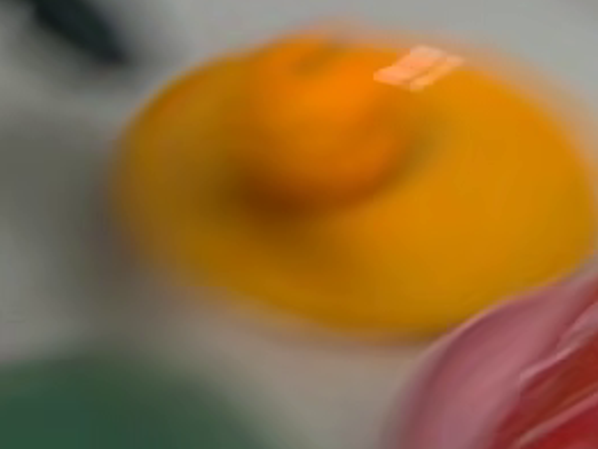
If I'm looking through this camera, how far away is point (x=480, y=404)?
1: 4 cm 2: 15 cm 3: 29 cm 4: 8 cm

3

So how far away from us is point (x=356, y=166) in this picture?
1: 176 cm 2: 38 cm 3: 82 cm

2

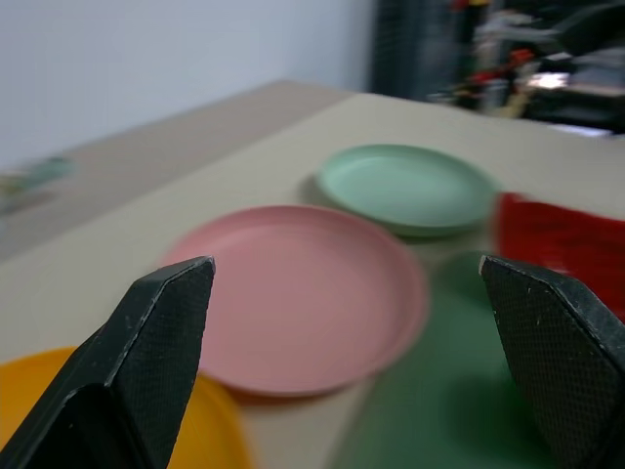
If I'm looking through this camera, how far away is point (x=5, y=211)?
1: 12 cm 2: 7 cm 3: 22 cm 4: 40 cm

4

So how far away from us is point (x=390, y=254) in this picture?
1: 230 cm 2: 61 cm 3: 32 cm 4: 119 cm

3

